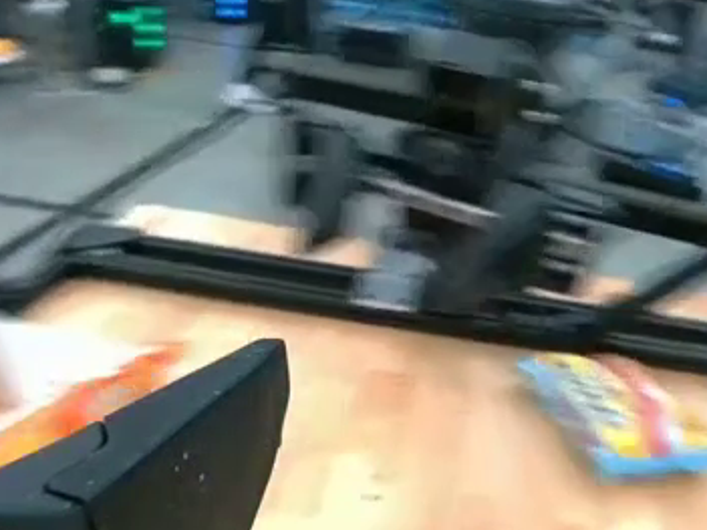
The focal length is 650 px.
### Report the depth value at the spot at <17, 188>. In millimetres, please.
2875

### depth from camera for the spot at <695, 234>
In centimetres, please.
77.6

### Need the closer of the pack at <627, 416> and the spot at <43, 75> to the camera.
pack at <627, 416>

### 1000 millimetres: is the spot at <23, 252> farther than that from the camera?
yes

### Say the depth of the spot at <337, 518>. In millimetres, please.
430

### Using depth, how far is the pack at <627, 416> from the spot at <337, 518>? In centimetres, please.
21.9

